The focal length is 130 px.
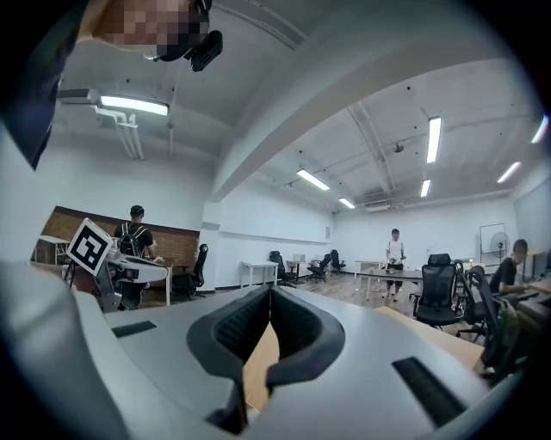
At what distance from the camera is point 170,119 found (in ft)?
4.47

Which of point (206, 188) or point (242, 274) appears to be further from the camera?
point (242, 274)

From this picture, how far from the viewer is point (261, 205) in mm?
3610

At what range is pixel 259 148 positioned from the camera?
1126 millimetres

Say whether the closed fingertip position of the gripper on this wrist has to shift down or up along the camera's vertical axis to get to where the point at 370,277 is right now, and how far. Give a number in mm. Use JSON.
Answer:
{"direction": "down", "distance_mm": 947}

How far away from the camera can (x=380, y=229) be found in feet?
13.68

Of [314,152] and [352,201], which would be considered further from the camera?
[352,201]

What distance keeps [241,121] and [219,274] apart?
3107 mm

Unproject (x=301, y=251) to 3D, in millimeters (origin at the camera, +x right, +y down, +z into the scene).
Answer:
(1007, 1064, 4501)

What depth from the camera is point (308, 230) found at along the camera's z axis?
4743mm

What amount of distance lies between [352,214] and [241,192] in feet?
15.38

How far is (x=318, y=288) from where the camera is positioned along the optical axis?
3352 mm

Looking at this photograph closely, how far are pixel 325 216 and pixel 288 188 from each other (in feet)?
7.66

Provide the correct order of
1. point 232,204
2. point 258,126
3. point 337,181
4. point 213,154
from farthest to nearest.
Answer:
point 337,181
point 232,204
point 213,154
point 258,126

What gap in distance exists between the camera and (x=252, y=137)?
1.24 metres

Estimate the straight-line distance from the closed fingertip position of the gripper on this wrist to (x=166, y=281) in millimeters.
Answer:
2599

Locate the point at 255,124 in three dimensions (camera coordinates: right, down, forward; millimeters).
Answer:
(-204, -1096, 1249)

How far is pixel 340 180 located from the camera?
3.72 m

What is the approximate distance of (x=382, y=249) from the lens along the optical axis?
402.6 centimetres

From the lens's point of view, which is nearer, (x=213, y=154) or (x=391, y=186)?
(x=213, y=154)

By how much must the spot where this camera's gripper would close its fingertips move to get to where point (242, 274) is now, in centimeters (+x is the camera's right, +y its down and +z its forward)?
(-78.8, 130.5, 303.3)

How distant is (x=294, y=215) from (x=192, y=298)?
363.5 cm

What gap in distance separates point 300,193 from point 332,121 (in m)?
2.79

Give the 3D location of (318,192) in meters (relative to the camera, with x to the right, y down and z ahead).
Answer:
(1.639, -1.036, 4.473)

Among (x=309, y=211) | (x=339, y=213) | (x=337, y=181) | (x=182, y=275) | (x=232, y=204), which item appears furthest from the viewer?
(x=339, y=213)

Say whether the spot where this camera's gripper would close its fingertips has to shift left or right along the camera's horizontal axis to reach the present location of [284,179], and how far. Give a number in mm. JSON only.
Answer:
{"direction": "right", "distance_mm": 321}

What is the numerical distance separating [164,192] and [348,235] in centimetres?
641.2
